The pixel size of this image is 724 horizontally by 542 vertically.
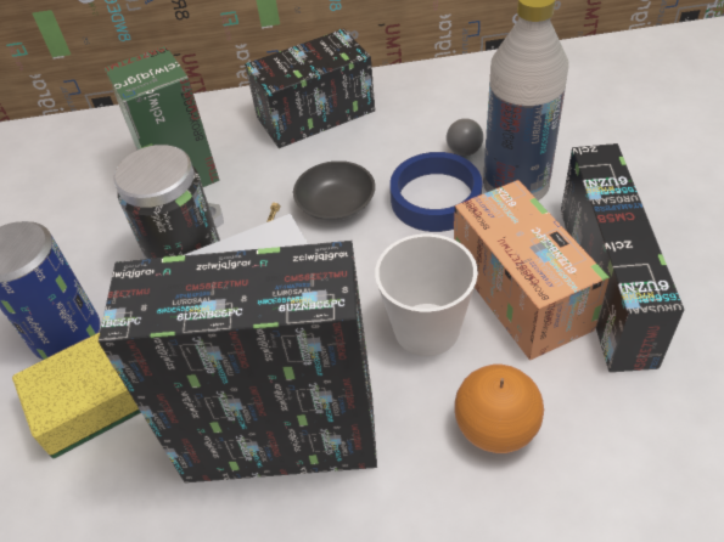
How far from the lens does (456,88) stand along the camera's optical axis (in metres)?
0.88

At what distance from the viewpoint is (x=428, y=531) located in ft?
1.78

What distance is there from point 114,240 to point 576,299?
18.22 inches

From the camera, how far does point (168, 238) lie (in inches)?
25.84

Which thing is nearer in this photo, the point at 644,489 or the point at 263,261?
the point at 263,261

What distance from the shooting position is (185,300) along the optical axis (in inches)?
17.64

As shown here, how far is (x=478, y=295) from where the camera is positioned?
2.235 feet

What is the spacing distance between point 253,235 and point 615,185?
32.2 centimetres

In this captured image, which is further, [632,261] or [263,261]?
[632,261]

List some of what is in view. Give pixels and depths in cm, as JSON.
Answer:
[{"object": "bowl", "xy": [334, 190], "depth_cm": 78.1}, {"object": "box", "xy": [623, 257], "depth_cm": 59.0}, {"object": "cup", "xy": [426, 284], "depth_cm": 66.0}, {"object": "bottle", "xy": [526, 99], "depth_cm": 65.3}]

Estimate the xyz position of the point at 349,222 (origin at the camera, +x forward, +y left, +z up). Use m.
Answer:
(0.754, 0.012, 0.049)

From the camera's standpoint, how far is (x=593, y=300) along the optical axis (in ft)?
1.99

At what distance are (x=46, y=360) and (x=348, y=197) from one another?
1.084 ft

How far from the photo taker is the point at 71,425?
59.0 centimetres

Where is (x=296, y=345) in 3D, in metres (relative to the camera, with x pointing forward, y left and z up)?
(0.447, 0.040, -0.045)

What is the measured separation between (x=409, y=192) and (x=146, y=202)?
27.7 cm

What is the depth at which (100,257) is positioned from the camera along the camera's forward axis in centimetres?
75.1

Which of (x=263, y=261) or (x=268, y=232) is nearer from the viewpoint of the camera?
(x=263, y=261)
